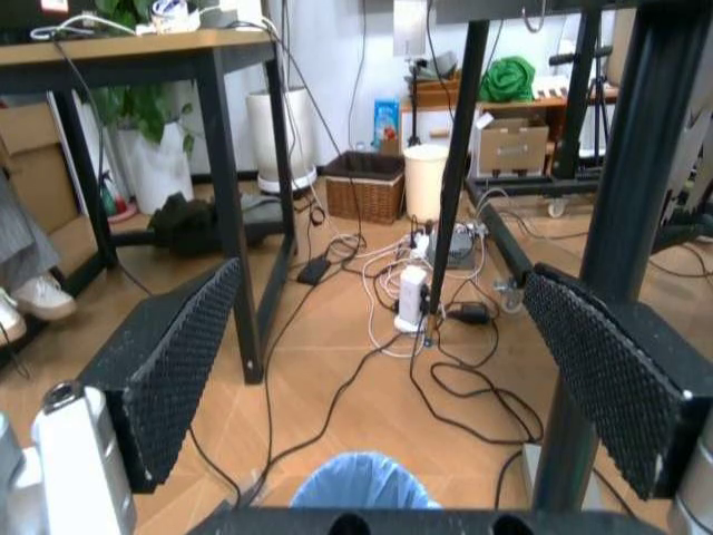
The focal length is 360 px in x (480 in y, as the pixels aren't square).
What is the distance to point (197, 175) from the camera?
265.0 cm

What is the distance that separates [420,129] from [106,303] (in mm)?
1781

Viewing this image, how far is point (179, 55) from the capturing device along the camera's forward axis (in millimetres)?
799

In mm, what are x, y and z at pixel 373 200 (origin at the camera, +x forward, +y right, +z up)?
(1912, 102, 279)

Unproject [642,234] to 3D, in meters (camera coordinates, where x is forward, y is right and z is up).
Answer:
(0.290, 0.234, 0.022)

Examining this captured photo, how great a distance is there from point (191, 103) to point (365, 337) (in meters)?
1.84

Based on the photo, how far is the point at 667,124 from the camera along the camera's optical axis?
262 mm

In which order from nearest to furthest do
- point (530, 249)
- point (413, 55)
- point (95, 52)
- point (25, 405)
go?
1. point (95, 52)
2. point (25, 405)
3. point (530, 249)
4. point (413, 55)

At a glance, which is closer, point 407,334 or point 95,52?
point 95,52

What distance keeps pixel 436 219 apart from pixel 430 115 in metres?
0.58

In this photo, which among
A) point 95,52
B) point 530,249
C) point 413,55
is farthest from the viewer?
point 413,55

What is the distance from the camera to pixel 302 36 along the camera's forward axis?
237.4 centimetres

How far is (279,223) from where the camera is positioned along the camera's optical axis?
1704 mm

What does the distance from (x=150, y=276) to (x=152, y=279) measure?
0.108 feet

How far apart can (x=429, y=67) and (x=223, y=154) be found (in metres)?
1.65

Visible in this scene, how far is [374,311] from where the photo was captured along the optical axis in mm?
1336

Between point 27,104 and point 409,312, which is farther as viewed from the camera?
point 27,104

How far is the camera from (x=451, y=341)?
119.0cm

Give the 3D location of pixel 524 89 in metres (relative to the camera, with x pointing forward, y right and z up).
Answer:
(2.109, 1.000, 0.797)

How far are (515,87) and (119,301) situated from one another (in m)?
2.19

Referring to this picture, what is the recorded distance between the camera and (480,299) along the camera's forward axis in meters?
1.36

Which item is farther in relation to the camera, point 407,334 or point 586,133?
point 586,133

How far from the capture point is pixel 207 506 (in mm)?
806
